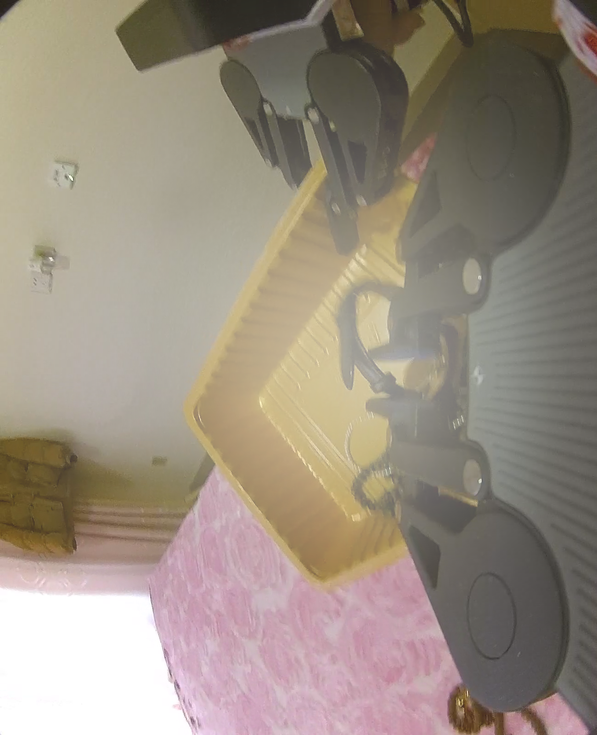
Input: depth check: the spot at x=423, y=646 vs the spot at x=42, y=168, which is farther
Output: The spot at x=42, y=168.
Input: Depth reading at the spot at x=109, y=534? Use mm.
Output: 1582 millimeters.
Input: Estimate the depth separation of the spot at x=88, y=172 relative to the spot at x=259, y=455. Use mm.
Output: 495 millimeters.
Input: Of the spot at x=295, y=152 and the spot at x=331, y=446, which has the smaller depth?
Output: The spot at x=295, y=152.
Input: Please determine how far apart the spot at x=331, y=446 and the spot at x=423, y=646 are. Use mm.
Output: 204 millimeters.
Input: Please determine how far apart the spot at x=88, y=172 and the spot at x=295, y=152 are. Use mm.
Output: 1033 millimeters.
